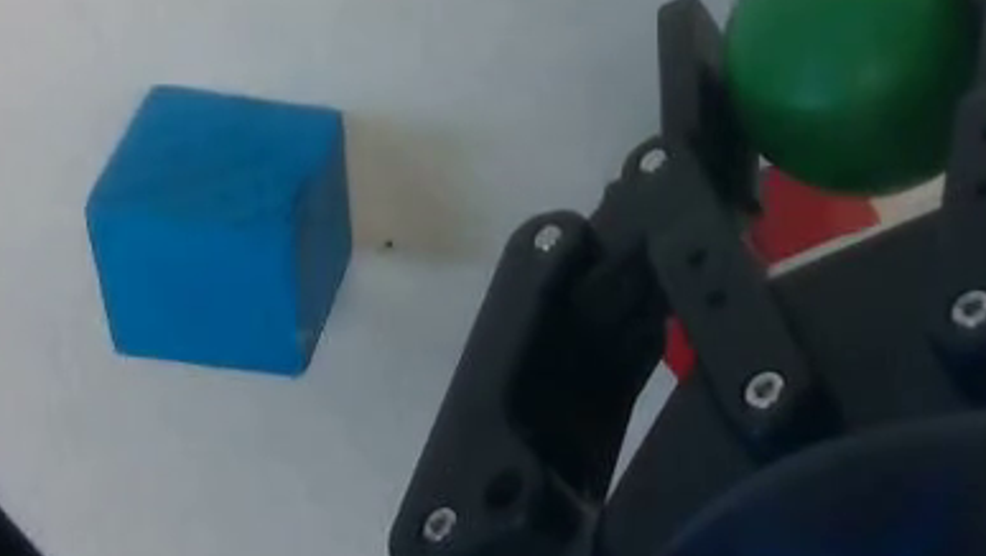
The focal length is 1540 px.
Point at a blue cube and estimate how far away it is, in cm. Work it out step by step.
Location: (217, 212)
Opposite edges: (201, 364), (235, 98)
Span in pixels = sqrt((235 - 201)^2 + (364 - 98)^2) = 268 px
True span: about 6.8 cm
Distance = focal length * true span / span in pixels = 1540 * 6.8 / 268 = 39.1 cm
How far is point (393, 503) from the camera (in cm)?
50.4
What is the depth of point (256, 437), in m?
0.489
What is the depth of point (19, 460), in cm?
51.1
